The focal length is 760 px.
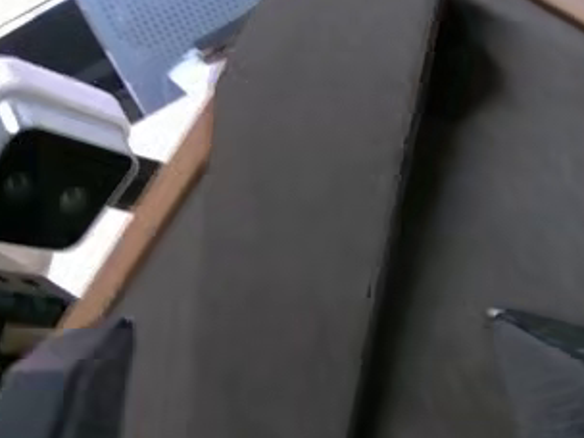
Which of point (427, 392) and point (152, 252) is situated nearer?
point (427, 392)

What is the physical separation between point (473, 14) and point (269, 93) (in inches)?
1.59

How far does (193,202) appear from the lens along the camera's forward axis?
188mm

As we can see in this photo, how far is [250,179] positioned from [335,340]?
0.04m

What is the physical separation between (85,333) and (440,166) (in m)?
0.07

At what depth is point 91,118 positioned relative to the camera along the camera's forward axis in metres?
0.22

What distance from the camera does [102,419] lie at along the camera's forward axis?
3.09 inches

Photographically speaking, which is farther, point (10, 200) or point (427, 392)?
point (10, 200)

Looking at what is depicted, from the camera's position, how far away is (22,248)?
0.23 metres

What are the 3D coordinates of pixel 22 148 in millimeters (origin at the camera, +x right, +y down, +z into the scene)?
(-76, -20, 209)

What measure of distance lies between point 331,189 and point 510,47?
3.8 centimetres

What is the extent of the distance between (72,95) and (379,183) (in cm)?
12.2

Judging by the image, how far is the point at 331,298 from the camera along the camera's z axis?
0.14 m

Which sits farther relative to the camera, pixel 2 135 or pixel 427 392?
pixel 2 135

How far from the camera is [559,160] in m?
0.12

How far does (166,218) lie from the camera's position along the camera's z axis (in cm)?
19.0

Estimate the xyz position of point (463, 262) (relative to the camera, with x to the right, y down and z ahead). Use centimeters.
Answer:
(2.8, 0.7, 12.8)

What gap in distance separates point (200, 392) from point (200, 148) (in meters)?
0.06

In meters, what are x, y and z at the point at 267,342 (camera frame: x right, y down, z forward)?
(-0.005, 0.024, 0.144)

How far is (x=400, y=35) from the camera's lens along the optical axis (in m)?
0.14

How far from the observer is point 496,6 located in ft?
0.45
